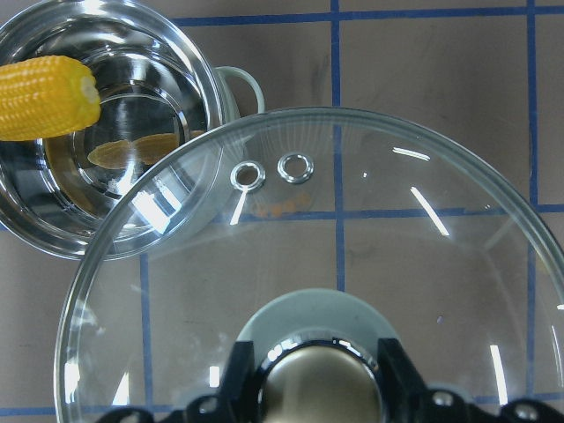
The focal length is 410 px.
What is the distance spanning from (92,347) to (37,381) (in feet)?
1.292

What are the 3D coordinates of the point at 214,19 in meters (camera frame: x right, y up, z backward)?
(-0.086, 0.224, -0.481)

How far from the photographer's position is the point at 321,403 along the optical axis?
5.02 inches

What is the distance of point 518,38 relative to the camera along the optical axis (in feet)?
1.575

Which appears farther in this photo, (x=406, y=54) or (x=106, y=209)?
(x=406, y=54)

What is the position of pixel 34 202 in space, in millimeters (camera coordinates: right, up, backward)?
(-246, 6, -395)

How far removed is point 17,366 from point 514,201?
58.1 centimetres

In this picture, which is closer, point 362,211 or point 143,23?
point 143,23

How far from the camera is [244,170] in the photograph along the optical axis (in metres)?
0.229

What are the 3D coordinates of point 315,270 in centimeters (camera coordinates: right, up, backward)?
(3.2, -7.2, -47.1)

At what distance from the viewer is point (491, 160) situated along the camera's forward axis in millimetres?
489

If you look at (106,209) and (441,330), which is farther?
(441,330)

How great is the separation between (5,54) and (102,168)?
13.8 cm

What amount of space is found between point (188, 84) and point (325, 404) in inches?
13.92

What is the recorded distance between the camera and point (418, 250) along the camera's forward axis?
48.6 centimetres

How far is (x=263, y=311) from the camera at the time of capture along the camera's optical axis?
0.523ft

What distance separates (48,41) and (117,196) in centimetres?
16.6

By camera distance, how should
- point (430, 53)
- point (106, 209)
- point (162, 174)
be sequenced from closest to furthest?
1. point (162, 174)
2. point (106, 209)
3. point (430, 53)

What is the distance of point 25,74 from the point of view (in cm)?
30.3

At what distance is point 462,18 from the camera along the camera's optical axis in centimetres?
47.9

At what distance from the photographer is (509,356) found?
46.2 centimetres

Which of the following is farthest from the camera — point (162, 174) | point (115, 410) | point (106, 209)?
point (106, 209)

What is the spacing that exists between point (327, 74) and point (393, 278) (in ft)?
0.836
